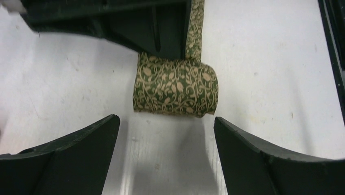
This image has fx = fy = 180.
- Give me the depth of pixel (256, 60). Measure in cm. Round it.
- about 20 centimetres
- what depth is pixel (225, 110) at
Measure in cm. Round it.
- about 18 centimetres
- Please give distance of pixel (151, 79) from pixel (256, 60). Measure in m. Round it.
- about 0.14 metres
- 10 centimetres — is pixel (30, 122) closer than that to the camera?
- no
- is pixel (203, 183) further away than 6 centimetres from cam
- yes
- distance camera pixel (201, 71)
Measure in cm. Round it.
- about 14 centimetres
